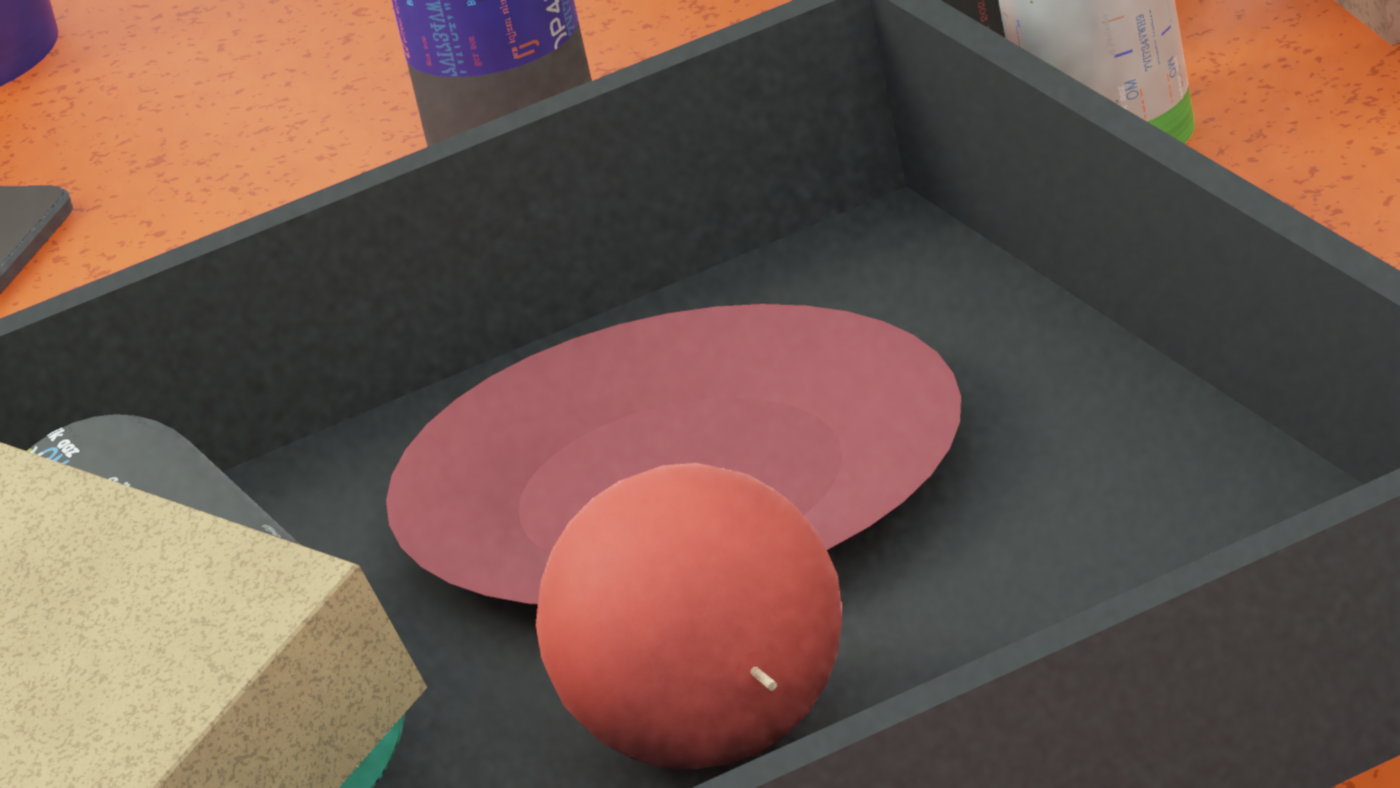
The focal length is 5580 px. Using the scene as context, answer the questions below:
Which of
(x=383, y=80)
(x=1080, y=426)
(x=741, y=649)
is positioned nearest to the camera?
(x=741, y=649)

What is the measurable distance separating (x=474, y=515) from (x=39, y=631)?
0.234 metres

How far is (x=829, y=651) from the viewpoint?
1.501 meters

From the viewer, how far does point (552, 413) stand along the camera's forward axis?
1700 millimetres

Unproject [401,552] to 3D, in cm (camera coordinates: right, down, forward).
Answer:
(-8.9, 4.7, 166.1)

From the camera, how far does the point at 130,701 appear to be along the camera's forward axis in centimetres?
141.1

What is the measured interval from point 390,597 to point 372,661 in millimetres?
209

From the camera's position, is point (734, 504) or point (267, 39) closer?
point (734, 504)

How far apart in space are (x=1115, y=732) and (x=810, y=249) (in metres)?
0.391

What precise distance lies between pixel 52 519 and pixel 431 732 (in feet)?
0.479

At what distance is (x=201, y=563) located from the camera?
1.441 m

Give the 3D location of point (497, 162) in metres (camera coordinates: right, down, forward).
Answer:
(-0.063, -0.072, 1.735)

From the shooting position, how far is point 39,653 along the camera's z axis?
143.8 centimetres

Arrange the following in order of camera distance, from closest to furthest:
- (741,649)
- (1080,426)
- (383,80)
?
1. (741,649)
2. (1080,426)
3. (383,80)

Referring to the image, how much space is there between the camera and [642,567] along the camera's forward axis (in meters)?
1.478

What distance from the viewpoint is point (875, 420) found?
165.6 centimetres

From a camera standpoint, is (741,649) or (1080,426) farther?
(1080,426)

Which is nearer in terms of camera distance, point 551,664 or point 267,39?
point 551,664

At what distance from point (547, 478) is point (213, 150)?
31.5cm

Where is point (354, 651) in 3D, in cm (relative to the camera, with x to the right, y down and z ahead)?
(-8.8, 6.6, 142.4)

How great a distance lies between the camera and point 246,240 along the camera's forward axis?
170.3 centimetres

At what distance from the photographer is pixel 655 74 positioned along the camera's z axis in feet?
5.741

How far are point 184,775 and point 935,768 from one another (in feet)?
0.616
